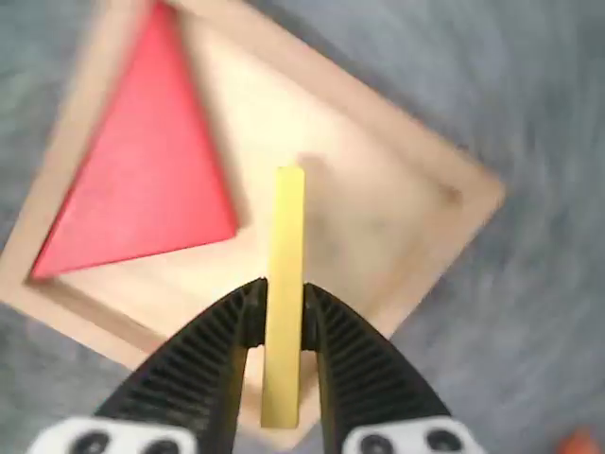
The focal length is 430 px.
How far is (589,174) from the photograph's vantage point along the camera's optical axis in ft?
0.457

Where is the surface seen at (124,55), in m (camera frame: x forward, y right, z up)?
(0.118, -0.052, 0.048)

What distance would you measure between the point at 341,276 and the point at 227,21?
3.44 inches

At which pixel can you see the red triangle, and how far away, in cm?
(142, 190), 13.1 cm

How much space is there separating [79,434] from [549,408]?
0.555 ft

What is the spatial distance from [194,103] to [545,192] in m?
0.115

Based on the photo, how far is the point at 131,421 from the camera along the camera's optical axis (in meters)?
0.076

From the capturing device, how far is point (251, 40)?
0.119m

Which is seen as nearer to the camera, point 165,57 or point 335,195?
point 165,57

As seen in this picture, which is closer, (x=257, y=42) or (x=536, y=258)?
(x=257, y=42)

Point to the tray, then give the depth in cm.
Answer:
(444, 190), 13.8 cm

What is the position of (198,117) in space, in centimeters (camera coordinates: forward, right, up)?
(12.6, -3.3, 3.2)

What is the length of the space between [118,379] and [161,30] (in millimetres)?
127

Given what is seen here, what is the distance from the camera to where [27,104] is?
0.435ft

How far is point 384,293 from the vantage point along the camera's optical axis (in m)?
0.147

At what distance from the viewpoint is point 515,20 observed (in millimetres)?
125

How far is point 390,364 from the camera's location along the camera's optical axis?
0.095 m

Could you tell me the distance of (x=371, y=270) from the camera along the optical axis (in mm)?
149

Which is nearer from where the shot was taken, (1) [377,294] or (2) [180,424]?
(2) [180,424]
